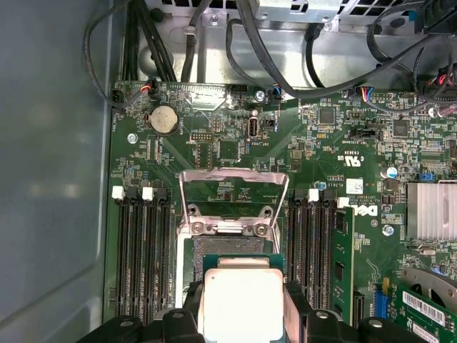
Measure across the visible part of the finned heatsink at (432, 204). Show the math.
True span: about 4.0 cm
Edges: (432, 183), (432, 239)
Span in pixels = 239 - 183 = 56 px
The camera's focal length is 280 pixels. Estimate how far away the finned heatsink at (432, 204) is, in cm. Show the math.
Distance from the camera = focal length * true span / span in pixels = 280 * 4.0 / 56 = 20.0 cm
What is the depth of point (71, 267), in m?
0.164
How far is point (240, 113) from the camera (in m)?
0.214
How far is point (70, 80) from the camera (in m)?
0.155
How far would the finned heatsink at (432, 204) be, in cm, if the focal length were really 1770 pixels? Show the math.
Distance from the camera = focal length * true span / span in pixels = 1770 * 4.0 / 56 = 126.4 cm
